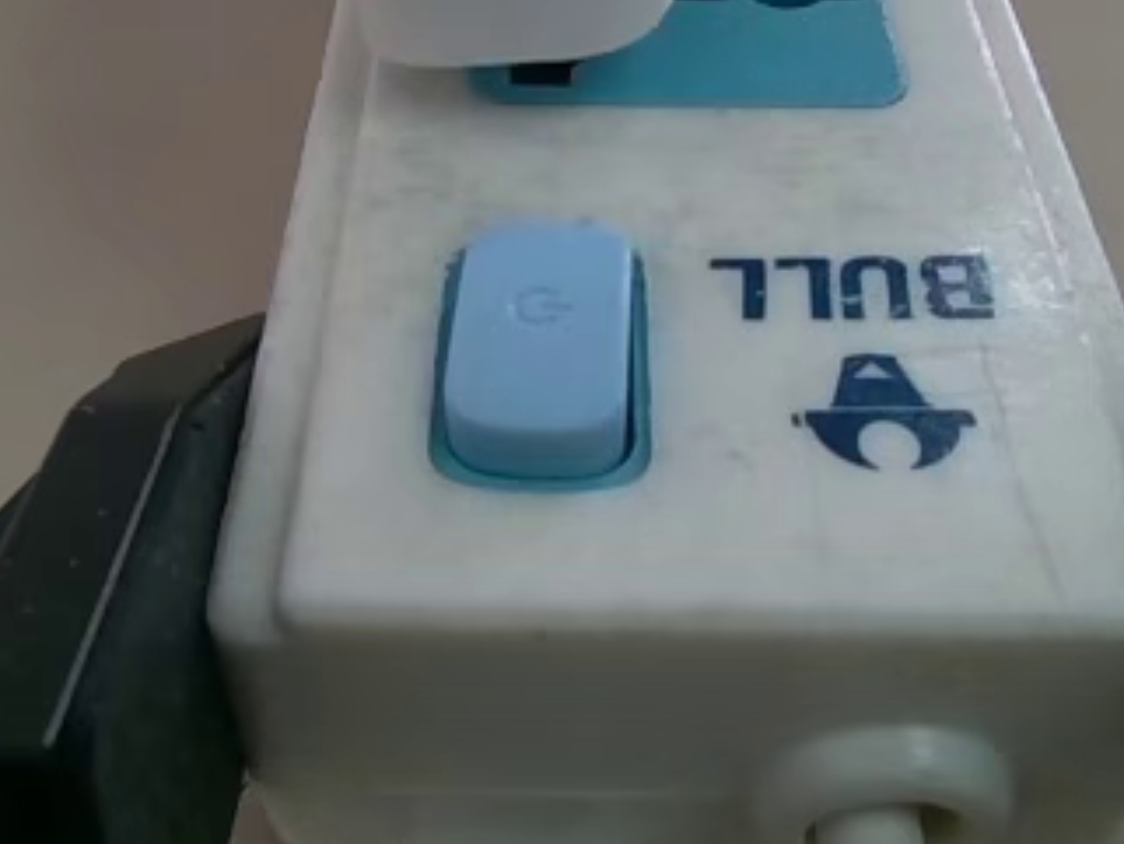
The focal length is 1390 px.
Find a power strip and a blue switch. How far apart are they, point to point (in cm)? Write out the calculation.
Power strip: pixel (901, 572), depth: about 7.5 cm
Blue switch: pixel (533, 390), depth: about 7.9 cm
Offset in the image plane: about 2.2 cm
Depth offset = 7.9 - 7.5 = 0.4 cm
Distance = sqrt(offset in the image plane^2 + depth offset^2) = sqrt(2.2^2 + 0.4^2) = 2.2 cm
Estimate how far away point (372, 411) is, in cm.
8.2
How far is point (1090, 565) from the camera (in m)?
0.074
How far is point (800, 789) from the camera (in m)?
0.080
